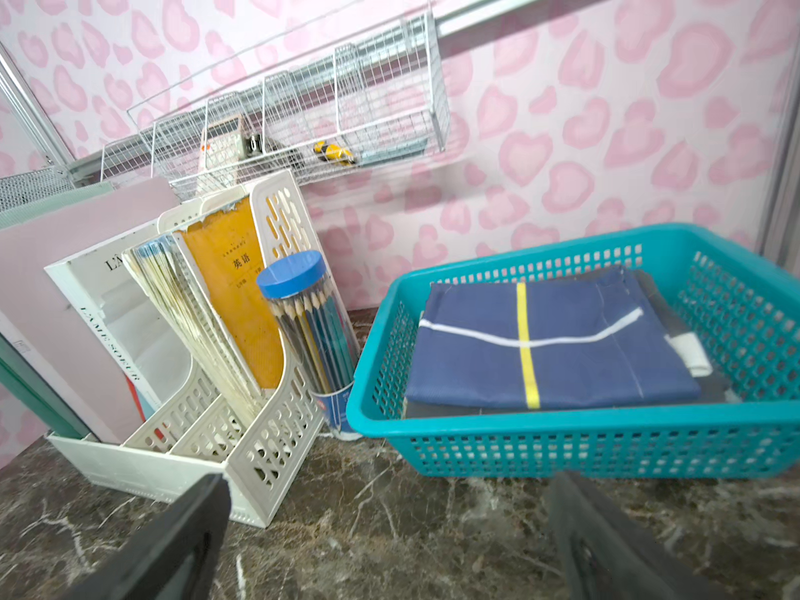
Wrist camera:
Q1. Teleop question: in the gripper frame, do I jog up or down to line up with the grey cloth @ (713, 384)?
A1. down

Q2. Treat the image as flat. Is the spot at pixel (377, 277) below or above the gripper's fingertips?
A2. above

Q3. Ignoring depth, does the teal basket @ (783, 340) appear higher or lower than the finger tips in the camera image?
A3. higher

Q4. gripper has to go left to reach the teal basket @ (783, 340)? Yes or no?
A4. no

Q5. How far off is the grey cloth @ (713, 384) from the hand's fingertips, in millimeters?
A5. around 269 mm

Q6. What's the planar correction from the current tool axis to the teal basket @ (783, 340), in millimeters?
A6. right: 306 mm and down: 53 mm

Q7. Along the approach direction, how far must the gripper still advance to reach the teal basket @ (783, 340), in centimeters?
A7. around 15.9 cm

